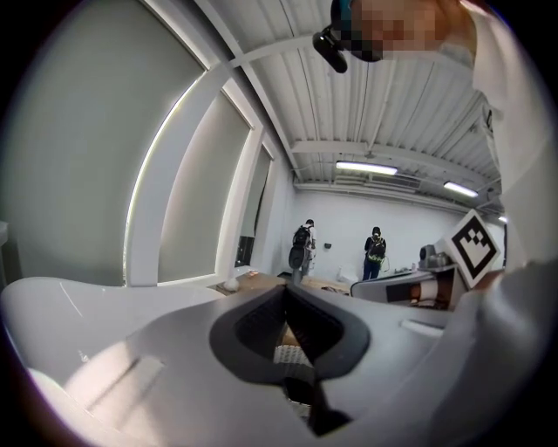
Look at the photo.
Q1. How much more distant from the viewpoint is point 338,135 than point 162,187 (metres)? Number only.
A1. 1.15

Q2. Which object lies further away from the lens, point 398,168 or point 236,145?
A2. point 398,168

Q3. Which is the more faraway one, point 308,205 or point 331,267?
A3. point 308,205

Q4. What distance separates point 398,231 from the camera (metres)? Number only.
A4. 2.57

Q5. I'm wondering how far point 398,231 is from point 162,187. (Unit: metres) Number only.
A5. 4.18

